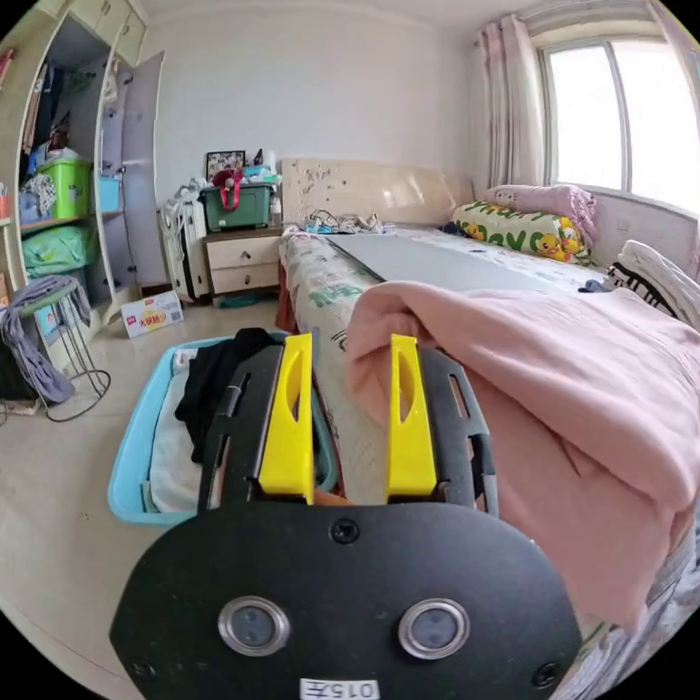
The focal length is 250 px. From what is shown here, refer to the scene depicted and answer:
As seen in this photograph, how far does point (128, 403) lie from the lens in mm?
1120

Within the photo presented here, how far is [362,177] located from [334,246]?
2.02 meters

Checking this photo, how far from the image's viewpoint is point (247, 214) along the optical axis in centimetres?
221.2

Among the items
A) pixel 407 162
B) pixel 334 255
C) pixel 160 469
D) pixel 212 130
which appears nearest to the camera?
pixel 160 469

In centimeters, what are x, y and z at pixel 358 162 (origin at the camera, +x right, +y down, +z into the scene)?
(10.9, -231.8, 262.2)

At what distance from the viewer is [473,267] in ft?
2.97

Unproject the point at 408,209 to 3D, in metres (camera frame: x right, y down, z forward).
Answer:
(0.785, -1.861, 2.991)

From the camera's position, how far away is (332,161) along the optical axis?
2537 millimetres

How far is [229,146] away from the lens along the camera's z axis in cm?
213.3

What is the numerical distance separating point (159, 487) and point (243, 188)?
101.69 inches

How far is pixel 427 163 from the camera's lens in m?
2.83

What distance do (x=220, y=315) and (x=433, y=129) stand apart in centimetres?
364.2

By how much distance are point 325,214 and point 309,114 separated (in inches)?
57.71

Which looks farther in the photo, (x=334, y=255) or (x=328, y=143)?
(x=328, y=143)

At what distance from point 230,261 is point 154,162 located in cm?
172.9

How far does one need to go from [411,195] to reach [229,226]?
2.33m

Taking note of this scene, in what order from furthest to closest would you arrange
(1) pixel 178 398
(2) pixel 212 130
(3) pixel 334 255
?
(2) pixel 212 130, (3) pixel 334 255, (1) pixel 178 398

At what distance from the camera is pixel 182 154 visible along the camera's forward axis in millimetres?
1985

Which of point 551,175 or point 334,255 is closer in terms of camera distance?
point 334,255

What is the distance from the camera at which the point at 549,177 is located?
6.757ft

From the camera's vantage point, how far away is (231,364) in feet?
2.42

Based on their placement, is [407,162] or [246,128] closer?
[246,128]

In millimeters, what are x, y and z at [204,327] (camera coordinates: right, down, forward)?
(-1239, -174, 1945)
